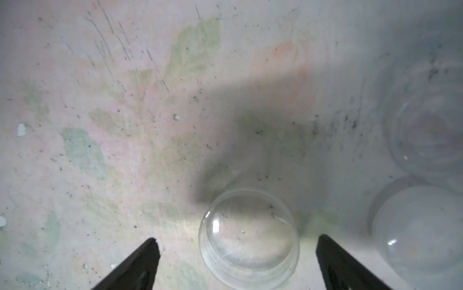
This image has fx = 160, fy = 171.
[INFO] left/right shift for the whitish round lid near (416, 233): 11.3 centimeters right.
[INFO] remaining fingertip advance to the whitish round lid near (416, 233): 0.7 centimeters.
